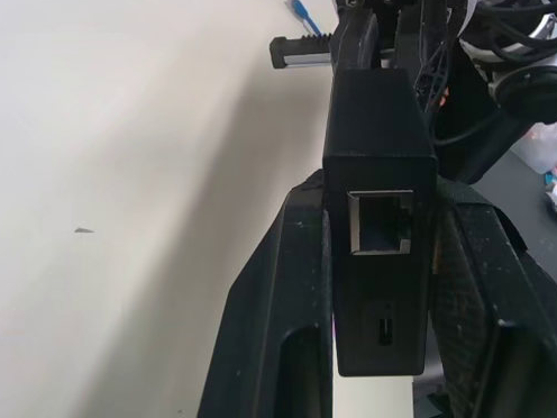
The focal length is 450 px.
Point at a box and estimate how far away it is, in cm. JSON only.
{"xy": [379, 217], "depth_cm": 8.0}
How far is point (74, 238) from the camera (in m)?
0.18
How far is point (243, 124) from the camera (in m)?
0.30
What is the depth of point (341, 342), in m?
0.09
